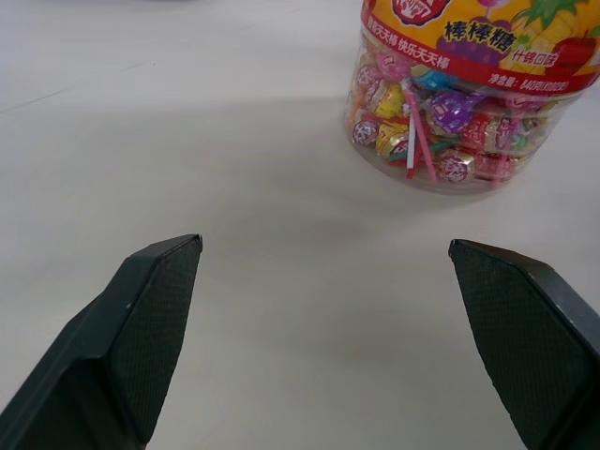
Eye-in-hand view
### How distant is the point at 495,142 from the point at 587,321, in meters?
About 0.172 meters.

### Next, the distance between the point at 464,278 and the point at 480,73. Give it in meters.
About 0.129 meters.

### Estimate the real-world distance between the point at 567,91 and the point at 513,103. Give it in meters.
About 0.024 meters.

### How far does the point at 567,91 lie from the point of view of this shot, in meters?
About 0.180 meters.

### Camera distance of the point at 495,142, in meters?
About 0.208 meters.

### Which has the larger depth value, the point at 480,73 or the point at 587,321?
The point at 480,73.

